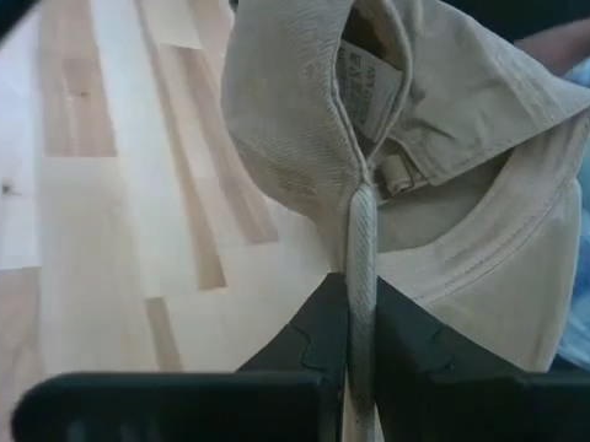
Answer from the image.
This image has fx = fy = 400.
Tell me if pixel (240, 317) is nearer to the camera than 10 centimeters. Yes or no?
no
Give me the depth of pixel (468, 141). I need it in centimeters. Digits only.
13.4
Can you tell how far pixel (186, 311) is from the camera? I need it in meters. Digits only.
0.209
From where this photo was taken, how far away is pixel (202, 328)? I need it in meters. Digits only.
0.206
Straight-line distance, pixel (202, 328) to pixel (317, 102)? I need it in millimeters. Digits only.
148
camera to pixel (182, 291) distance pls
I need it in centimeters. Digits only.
21.5
